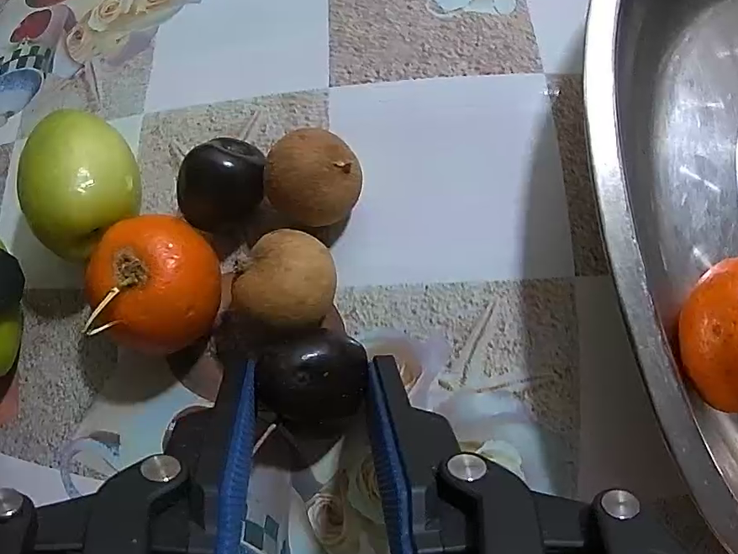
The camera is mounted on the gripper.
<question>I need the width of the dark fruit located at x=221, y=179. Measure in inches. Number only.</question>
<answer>0.9</answer>
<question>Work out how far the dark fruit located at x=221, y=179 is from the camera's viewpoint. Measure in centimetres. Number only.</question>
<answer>13.3</answer>
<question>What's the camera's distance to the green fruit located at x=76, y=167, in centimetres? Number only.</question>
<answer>13.4</answer>
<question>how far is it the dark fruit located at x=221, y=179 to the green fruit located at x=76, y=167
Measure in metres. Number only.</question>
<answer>0.042</answer>
